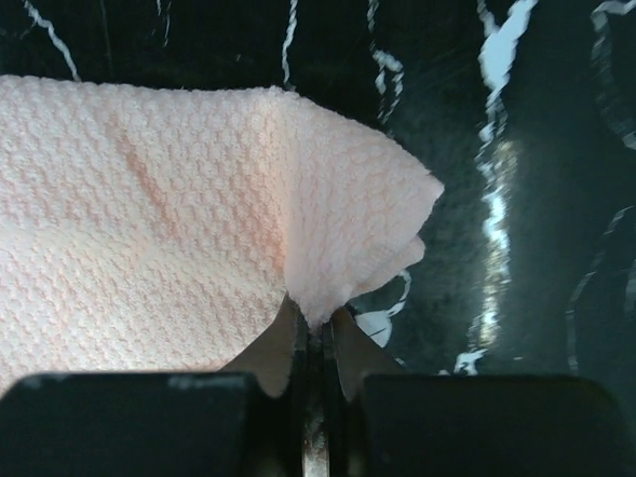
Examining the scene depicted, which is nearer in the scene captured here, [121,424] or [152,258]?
[121,424]

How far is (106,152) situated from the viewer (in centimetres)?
13.6

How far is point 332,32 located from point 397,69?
0.079 feet

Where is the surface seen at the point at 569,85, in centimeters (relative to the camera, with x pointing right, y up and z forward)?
(8.4, 5.1, 14.0)

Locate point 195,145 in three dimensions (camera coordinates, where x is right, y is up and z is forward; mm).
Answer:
(-39, 30, 136)

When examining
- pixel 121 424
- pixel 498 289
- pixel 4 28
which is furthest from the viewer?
pixel 498 289

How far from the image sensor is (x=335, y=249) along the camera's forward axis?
12.4 centimetres

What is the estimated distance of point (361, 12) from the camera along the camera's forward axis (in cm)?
13.3

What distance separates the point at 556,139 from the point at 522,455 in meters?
0.143

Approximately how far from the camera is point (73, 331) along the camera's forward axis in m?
0.149

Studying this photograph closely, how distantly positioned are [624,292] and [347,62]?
139mm

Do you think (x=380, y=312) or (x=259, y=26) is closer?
(x=259, y=26)

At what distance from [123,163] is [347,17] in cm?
8.5

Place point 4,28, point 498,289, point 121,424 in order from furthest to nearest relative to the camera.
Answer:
point 498,289, point 4,28, point 121,424

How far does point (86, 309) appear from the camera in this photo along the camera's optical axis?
147mm

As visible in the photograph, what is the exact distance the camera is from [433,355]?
0.561ft

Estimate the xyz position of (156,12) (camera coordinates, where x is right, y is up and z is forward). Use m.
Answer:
(-0.050, 0.070, 0.132)

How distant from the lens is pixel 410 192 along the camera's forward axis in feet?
0.413

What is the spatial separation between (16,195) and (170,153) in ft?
0.174

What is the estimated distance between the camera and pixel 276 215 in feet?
0.453

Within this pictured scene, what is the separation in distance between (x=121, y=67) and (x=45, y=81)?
0.079 feet

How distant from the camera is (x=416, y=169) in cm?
12.7
